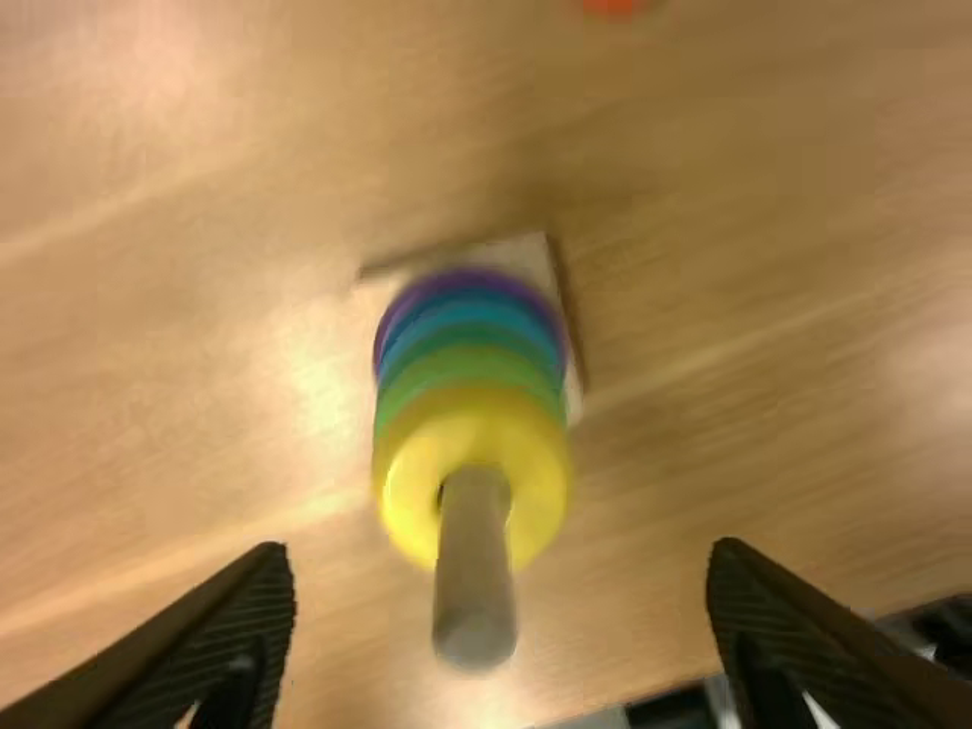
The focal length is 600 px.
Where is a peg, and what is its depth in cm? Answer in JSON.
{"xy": [474, 585], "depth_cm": 9.9}
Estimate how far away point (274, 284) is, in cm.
26.0
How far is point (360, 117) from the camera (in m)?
0.241
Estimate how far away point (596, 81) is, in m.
0.241
